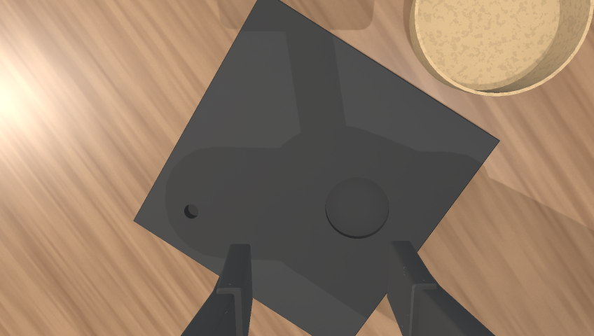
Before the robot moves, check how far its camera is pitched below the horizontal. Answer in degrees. 78
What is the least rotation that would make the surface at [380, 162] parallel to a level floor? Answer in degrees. 0
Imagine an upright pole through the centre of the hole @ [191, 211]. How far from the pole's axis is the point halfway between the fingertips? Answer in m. 0.065
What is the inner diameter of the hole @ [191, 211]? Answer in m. 0.007
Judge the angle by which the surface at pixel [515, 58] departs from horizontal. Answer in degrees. 0
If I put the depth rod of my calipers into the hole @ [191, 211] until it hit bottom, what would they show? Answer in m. 0.005
